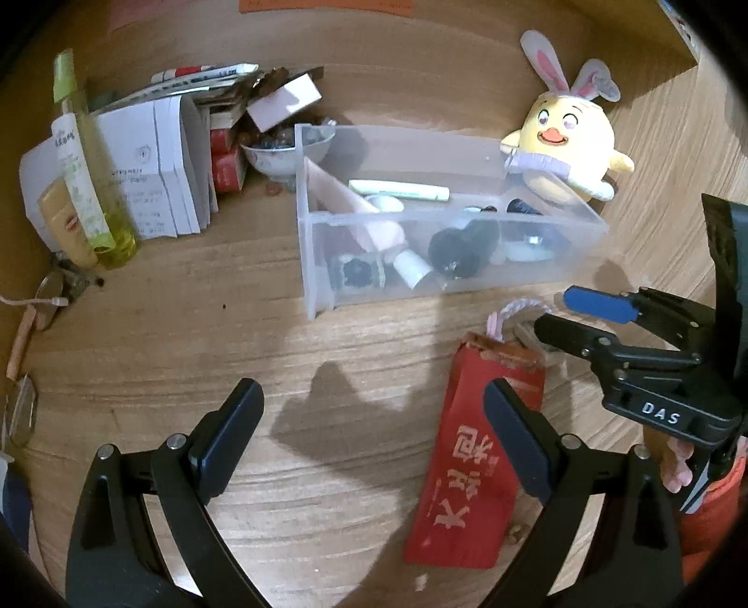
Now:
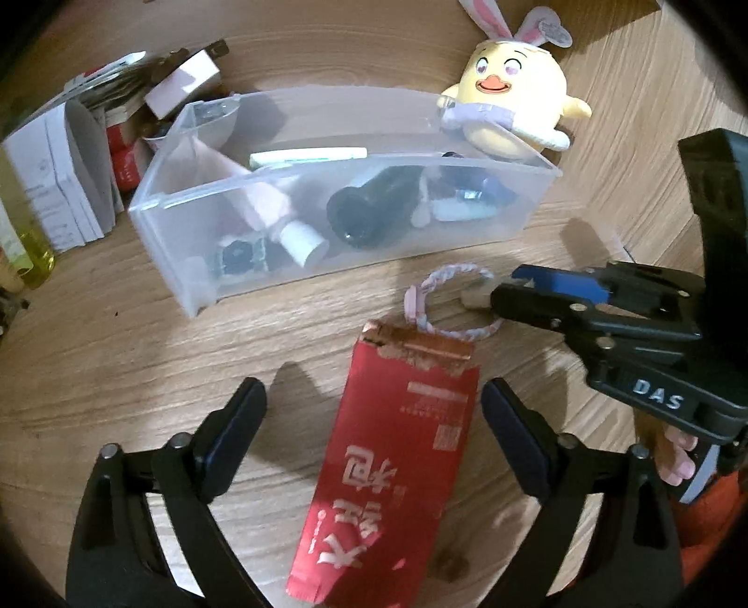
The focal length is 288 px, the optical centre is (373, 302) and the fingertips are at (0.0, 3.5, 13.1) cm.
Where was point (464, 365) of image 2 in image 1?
[536, 366]
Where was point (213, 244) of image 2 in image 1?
[335, 259]
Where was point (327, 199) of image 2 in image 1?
[430, 235]
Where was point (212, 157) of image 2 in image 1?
[324, 179]
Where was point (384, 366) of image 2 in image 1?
[484, 365]
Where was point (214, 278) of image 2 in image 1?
[335, 288]
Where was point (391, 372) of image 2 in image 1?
[489, 370]
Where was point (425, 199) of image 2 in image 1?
[500, 241]
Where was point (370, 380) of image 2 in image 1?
[475, 375]
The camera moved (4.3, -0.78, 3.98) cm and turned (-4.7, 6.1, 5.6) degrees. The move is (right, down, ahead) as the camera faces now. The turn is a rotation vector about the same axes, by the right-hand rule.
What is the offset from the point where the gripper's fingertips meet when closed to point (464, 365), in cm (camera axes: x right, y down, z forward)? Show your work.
Same point in image 1: (536, 366)
Lens distortion: too large to triangulate
Estimated depth: about 11.6 cm
Right of the camera: about 3.9 cm
Down from the camera: about 2.7 cm
Offset = (right, down, depth) - fingertips = (3.9, 2.7, 11.6) - (0.0, 3.5, 13.1) = (3.9, -0.8, -1.5) cm
Would the fingertips close on that exact spot? maybe
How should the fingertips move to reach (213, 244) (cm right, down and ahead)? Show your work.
Same point in image 1: (335, 259)
Lens distortion: too large to triangulate
Estimated depth: about 11.5 cm
Right of the camera: about -7.3 cm
Down from the camera: about -2.6 cm
Offset = (right, down, depth) - fingertips = (-7.3, -2.6, 11.5) - (0.0, 3.5, 13.1) = (-7.3, -6.1, -1.6) cm
Would the fingertips close on that exact spot? no
